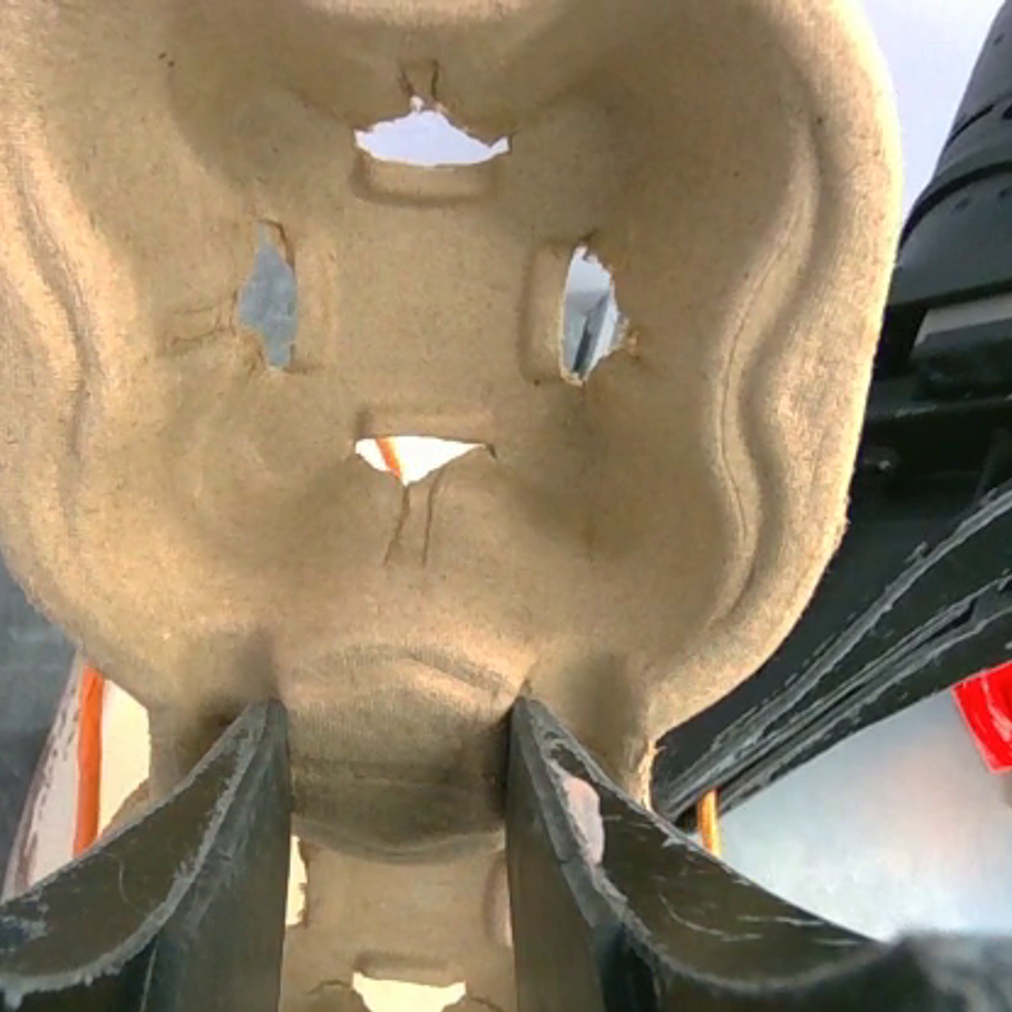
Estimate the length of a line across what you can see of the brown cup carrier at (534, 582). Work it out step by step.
True size ~ 9.9 cm
Edges: (20, 582), (815, 582)
Size in the image = 815 - 20 = 795 px
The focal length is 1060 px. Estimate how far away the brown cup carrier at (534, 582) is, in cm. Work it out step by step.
Distance = focal length * true size / size in the image = 1060 * 9.9 / 795 = 13.2 cm
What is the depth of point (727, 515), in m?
0.13
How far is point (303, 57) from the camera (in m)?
0.12
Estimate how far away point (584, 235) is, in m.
0.14
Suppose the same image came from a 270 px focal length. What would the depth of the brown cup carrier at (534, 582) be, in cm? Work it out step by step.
Distance = focal length * true size / size in the image = 270 * 9.9 / 795 = 3.4 cm
